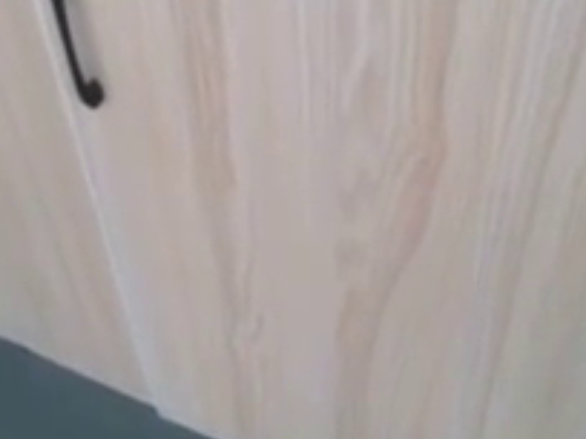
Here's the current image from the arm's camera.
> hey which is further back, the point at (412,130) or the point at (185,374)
The point at (185,374).
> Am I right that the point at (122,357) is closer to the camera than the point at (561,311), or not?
No.
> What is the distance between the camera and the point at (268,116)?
60.5 cm.
